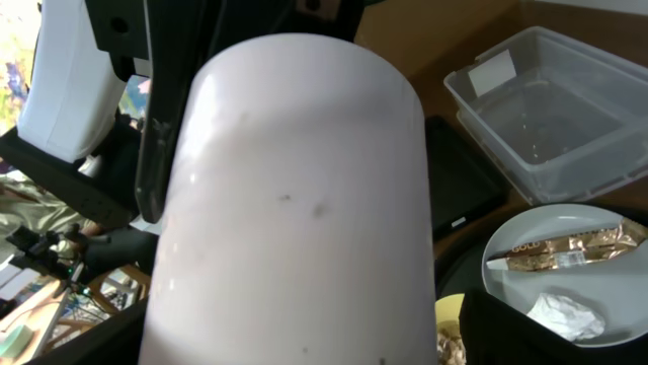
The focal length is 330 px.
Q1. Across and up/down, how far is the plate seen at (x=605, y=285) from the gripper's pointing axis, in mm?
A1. Go 329 millimeters to the right and 195 millimeters down.

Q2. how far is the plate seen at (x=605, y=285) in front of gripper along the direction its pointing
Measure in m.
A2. Estimated 0.224 meters.

